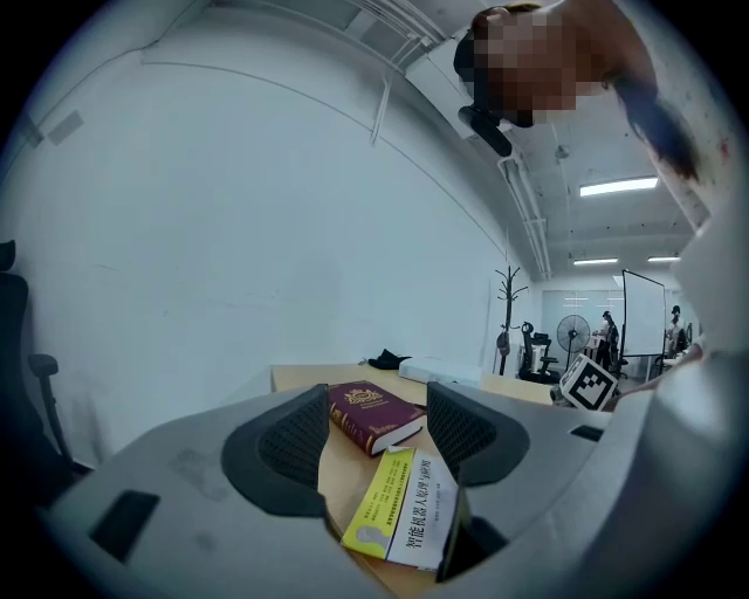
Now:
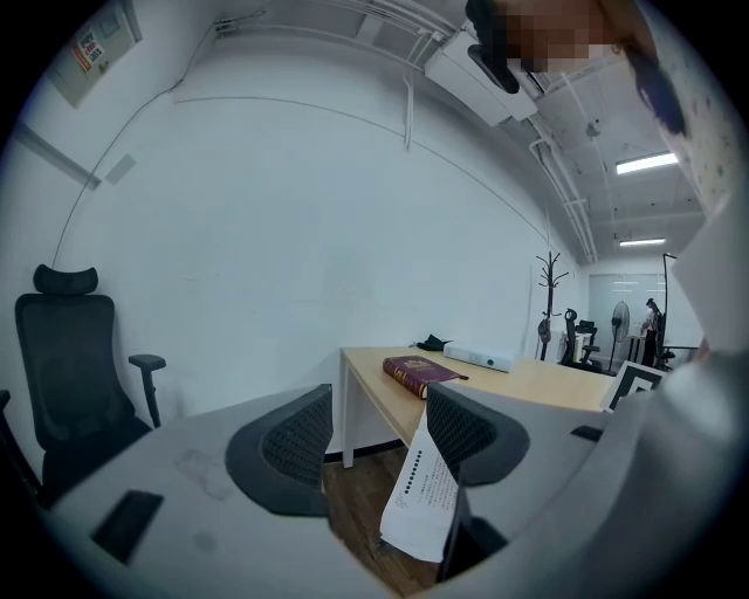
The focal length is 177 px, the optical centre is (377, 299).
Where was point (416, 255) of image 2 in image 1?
[370, 258]
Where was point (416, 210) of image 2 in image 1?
[374, 207]
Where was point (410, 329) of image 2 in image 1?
[362, 344]
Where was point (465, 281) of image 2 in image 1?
[424, 291]
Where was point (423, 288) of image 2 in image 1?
[377, 296]
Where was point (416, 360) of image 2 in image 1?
[362, 390]
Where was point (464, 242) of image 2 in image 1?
[424, 249]
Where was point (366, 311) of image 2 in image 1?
[306, 321]
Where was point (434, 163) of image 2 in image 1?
[401, 163]
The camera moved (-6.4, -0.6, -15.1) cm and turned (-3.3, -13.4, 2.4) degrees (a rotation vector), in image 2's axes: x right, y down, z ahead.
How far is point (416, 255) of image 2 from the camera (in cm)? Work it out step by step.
Same point in image 1: (370, 258)
Lens distortion: small
Without the rotation = (370, 258) rotated by (3.3, 13.4, -2.4) degrees = (410, 246)
Disparity in y = 246 - 255 = -9 px, too small to triangulate
Estimated depth ≈ 100.1 cm
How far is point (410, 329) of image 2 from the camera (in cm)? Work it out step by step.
Same point in image 1: (362, 344)
Lens distortion: small
Without the rotation = (362, 344) rotated by (3.3, 13.4, -2.4) degrees = (405, 333)
Disparity in x = 405 - 410 = -5 px, too small to triangulate
Estimated depth ≈ 100.5 cm
